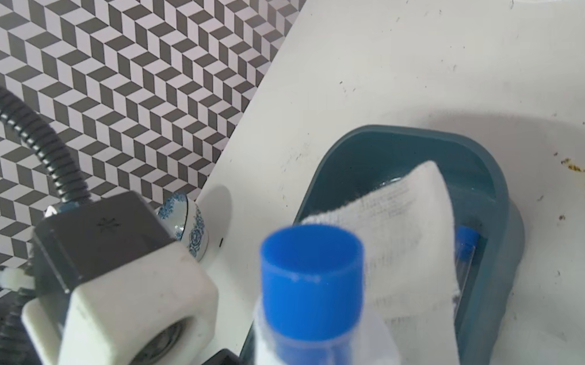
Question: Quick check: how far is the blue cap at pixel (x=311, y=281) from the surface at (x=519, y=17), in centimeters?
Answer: 35.2 cm

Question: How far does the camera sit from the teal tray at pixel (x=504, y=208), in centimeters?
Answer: 22.1 cm

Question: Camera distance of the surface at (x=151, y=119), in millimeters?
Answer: 595 mm

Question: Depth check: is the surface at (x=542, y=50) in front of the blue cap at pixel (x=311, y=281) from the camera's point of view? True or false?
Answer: false

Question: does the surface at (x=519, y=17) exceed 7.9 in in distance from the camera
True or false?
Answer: true

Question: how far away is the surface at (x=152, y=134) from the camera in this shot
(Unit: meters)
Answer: 0.604 m

